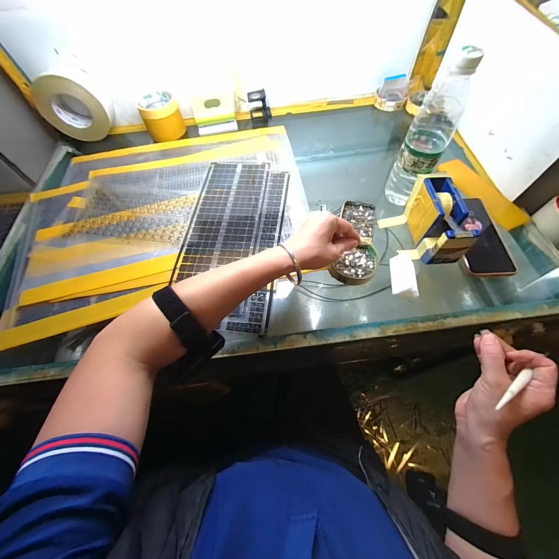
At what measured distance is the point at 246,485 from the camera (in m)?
0.24

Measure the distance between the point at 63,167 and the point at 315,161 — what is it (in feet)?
2.30

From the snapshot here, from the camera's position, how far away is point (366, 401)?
1.05m

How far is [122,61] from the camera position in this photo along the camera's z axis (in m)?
0.61

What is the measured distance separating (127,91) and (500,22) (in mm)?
823

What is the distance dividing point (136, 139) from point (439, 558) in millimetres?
966

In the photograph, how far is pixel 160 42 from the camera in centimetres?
62.0

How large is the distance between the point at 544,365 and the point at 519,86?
0.49m

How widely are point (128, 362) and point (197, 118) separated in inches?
23.84

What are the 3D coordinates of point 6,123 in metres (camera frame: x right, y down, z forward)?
(-0.797, -0.457, 0.735)

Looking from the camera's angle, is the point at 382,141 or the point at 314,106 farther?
the point at 382,141

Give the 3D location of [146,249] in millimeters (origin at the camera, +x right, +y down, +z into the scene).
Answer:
(-249, -56, 470)

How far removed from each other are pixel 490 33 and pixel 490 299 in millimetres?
533

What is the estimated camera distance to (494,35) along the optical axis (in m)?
0.48

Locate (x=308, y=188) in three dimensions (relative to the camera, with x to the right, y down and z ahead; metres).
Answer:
(0.090, -0.282, 0.777)

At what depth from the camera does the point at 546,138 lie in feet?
1.33

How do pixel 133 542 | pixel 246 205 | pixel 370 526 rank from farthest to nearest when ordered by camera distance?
1. pixel 246 205
2. pixel 370 526
3. pixel 133 542

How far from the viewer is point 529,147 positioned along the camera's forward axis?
43.5 centimetres

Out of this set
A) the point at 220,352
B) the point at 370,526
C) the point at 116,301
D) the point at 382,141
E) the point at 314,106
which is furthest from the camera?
the point at 382,141

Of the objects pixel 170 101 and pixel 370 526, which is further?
pixel 170 101

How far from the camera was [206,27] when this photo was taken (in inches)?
24.65

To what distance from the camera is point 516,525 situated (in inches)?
10.47

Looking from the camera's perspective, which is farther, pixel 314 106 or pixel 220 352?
pixel 314 106
